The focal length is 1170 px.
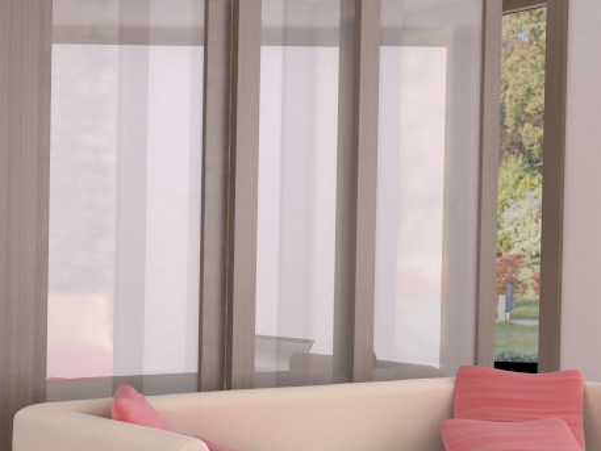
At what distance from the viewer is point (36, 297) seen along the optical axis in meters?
3.65

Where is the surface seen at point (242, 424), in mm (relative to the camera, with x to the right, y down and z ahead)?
(-187, 643, 3742)

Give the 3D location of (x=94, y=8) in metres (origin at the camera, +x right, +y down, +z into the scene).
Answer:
(-0.67, -0.70, 3.83)

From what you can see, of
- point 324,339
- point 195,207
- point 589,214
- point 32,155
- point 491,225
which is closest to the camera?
point 32,155

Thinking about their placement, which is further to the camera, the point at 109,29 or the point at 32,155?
the point at 109,29

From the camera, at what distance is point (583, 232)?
5882mm

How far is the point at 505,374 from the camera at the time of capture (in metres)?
4.37

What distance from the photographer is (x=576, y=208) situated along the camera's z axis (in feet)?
19.4

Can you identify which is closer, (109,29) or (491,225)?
(109,29)

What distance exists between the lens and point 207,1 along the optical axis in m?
4.11

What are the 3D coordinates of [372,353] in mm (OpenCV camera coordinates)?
(277, 490, 4453)

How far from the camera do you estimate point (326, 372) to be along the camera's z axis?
438cm

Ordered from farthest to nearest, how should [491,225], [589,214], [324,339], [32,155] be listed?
[589,214]
[491,225]
[324,339]
[32,155]

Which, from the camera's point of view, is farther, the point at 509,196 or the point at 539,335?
the point at 509,196

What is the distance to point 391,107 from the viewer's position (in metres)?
4.55

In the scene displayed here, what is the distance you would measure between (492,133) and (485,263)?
0.54 metres

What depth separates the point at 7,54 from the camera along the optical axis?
11.5 feet

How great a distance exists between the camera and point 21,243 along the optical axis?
3509mm

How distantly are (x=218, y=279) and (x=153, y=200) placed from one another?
380mm

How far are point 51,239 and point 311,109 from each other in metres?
1.15

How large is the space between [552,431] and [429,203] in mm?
1094

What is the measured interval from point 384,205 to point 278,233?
503 mm

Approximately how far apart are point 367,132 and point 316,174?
27 centimetres
